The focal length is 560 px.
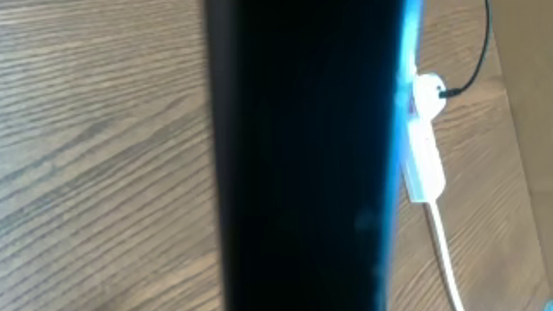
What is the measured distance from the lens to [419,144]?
0.657 m

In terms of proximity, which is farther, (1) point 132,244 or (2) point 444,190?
(2) point 444,190

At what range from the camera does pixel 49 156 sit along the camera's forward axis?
14.10 inches

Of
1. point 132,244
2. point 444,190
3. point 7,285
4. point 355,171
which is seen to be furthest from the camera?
point 444,190

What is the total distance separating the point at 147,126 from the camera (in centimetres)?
41.2

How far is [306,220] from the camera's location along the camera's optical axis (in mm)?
52

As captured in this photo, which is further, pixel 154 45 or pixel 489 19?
pixel 489 19

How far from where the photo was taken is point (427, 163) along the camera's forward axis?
66.6 cm

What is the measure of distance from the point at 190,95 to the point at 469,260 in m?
0.515

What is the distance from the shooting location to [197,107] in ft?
1.469

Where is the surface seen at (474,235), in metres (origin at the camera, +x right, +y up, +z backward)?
(0.284, -0.115, -0.800)

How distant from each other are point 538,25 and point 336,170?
96.1 centimetres

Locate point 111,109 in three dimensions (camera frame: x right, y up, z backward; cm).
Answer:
(-11.4, 3.2, -39.2)

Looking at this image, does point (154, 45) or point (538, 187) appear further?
point (538, 187)

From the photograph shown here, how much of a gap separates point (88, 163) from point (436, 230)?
0.477 meters

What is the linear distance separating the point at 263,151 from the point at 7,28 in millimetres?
346

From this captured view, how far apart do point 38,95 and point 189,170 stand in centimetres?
12.5

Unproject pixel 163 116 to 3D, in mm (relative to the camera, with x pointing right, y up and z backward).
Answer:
(-84, 30, -423)

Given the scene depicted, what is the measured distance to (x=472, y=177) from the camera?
814mm

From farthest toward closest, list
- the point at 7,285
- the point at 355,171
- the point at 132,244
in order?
the point at 132,244 > the point at 7,285 > the point at 355,171

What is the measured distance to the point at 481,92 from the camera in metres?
0.872

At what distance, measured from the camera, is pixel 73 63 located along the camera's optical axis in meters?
0.374

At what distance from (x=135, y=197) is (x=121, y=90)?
7.6 cm
